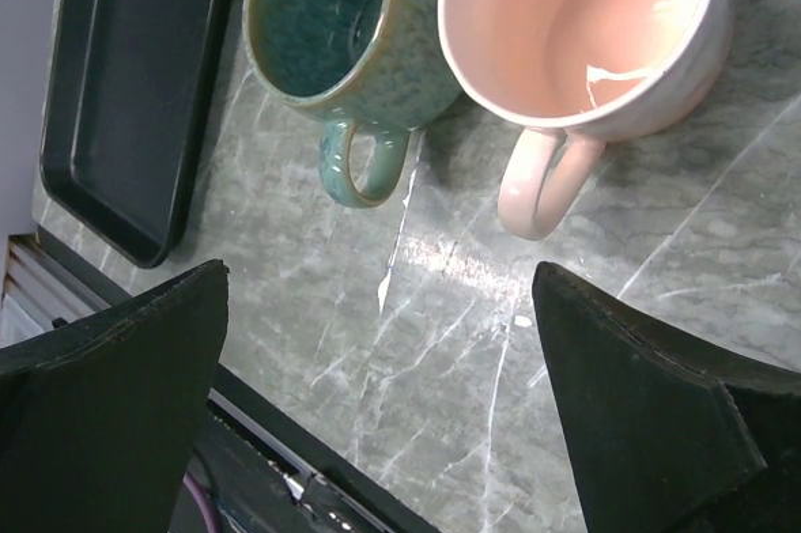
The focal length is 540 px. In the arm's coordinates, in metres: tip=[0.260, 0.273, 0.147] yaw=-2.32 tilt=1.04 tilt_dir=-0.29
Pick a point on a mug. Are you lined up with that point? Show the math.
Mug: pixel (586, 3)
Where the gripper would land if lowered vertically: (559, 249)
Offset right in the picture ≈ 0.016 m
Offset up in the picture ≈ 0.112 m
Picture right, in the arm's axes = (cos(yaw), sin(yaw)) = (cos(-2.32), sin(-2.32)) = (-0.681, -0.732)
Picture up, in the arm's axes = (-sin(yaw), cos(yaw)) = (0.732, -0.681)
Move = offset right · picture right + offset up · picture up = 0.016 · (-0.681, -0.732) + 0.112 · (0.732, -0.681) = (0.071, -0.088) m
New position = tip + move = (0.260, 0.273) + (0.071, -0.088) = (0.331, 0.185) m
Length of the move = √(0.071² + (-0.088)²) = 0.113 m
Lined up (within 0.02 m)? 0.113 ≥ 0.02, so no
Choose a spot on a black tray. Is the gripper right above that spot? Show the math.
Black tray: pixel (142, 21)
Where the gripper would land if lowered vertically: (559, 249)
Offset right in the picture ≈ -0.368 m
Offset up in the picture ≈ 0.186 m
Picture right, in the arm's axes = (cos(yaw), sin(yaw)) = (cos(-2.32), sin(-2.32)) = (-0.681, -0.732)
Picture up, in the arm's axes = (-sin(yaw), cos(yaw)) = (0.732, -0.681)
Move = offset right · picture right + offset up · picture up = -0.368 · (-0.681, -0.732) + 0.186 · (0.732, -0.681) = (0.387, 0.143) m
New position = tip + move = (0.260, 0.273) + (0.387, 0.143) = (0.647, 0.416) m
Length of the move = √(0.387² + 0.143²) = 0.413 m
Lined up (within 0.02 m)? 0.413 ≥ 0.02, so no
